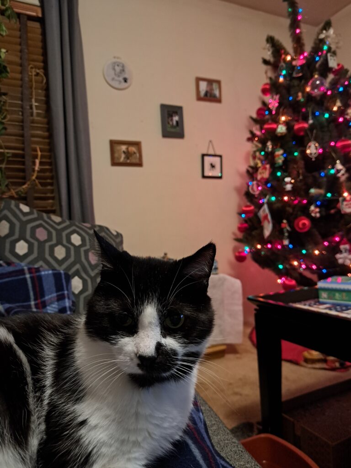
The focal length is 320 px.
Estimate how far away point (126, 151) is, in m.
2.079
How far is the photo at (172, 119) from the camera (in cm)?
221.7
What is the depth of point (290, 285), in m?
1.859
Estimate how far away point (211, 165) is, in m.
2.355
